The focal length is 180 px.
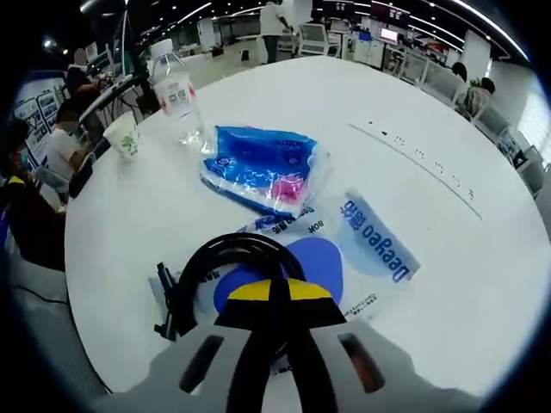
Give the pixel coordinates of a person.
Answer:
(34, 198)

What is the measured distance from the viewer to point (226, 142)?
20.6cm

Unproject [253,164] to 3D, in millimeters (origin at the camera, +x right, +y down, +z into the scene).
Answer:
(-28, -43, 199)

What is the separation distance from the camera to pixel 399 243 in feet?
0.410

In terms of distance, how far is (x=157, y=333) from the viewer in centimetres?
11.0

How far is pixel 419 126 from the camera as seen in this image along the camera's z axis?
28.3 centimetres

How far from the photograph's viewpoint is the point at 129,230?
6.93 inches

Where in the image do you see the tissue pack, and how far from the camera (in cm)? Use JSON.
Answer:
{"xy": [258, 168], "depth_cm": 19.5}

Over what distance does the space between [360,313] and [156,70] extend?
1.165 feet

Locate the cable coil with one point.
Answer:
[202,262]

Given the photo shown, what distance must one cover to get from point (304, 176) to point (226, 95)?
339 mm

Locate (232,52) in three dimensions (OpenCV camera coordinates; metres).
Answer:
(-1.346, -4.365, 3.765)

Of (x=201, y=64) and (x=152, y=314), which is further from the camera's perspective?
(x=201, y=64)

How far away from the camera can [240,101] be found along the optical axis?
0.339 metres

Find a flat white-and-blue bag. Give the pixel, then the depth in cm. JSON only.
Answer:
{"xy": [379, 237], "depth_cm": 13.8}

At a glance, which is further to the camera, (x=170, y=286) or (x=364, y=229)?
(x=364, y=229)

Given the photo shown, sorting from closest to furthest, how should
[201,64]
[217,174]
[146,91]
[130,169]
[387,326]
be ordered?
[387,326]
[217,174]
[130,169]
[146,91]
[201,64]

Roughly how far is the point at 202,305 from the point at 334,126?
11.62 inches

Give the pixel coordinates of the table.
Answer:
(465, 155)

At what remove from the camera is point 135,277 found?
0.465 feet

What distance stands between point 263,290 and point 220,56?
6027 millimetres

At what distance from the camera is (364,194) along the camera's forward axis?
18.7 cm
